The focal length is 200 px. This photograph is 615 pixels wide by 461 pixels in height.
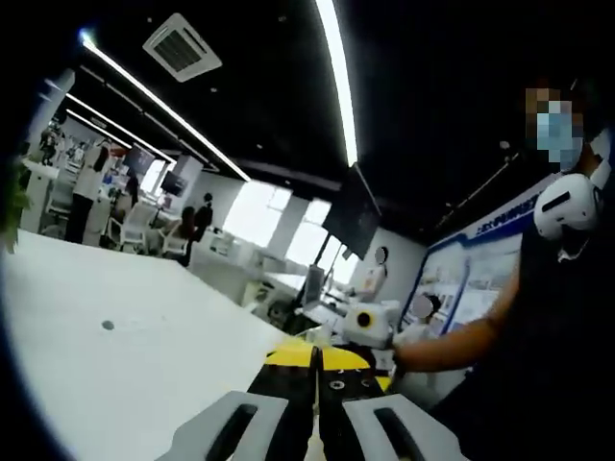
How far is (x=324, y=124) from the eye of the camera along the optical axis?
2.421 metres

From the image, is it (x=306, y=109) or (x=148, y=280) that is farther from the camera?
(x=306, y=109)

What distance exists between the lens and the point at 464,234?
241.6 cm

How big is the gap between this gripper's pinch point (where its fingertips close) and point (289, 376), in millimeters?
51

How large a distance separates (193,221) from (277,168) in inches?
91.15

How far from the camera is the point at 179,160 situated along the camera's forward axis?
449.6 cm

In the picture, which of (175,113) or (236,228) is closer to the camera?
(175,113)

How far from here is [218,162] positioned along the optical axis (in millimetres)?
4873

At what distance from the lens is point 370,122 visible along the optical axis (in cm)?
201.2

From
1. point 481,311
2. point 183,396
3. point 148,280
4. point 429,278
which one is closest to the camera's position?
point 183,396

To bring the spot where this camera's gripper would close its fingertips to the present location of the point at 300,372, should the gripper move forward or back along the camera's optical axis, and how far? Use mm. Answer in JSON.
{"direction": "back", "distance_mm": 47}

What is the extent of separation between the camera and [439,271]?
289.7 centimetres

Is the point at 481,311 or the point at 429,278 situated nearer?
the point at 481,311

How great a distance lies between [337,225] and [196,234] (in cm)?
258.3

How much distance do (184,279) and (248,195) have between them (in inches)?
185.66

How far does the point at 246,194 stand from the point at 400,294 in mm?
4588

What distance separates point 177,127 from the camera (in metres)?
3.242

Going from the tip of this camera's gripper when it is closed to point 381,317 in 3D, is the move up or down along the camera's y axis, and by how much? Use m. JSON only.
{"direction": "down", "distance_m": 0.050}

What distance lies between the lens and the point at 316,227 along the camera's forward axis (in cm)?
481.4

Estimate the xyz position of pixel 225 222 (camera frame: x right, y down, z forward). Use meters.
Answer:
(-2.505, -0.729, 5.066)

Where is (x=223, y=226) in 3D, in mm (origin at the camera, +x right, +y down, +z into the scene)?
(-2554, -624, 5051)

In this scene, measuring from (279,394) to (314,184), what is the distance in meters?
4.364

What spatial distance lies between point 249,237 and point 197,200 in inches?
90.99

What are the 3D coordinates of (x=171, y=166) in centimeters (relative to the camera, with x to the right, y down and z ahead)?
(-441.3, -249.3, 456.2)

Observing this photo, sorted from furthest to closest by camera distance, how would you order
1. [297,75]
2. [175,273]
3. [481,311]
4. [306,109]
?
[306,109]
[297,75]
[481,311]
[175,273]

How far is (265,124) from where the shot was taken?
2.778 metres

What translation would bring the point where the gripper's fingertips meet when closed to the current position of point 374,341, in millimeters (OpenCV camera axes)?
(86, 87, 149)
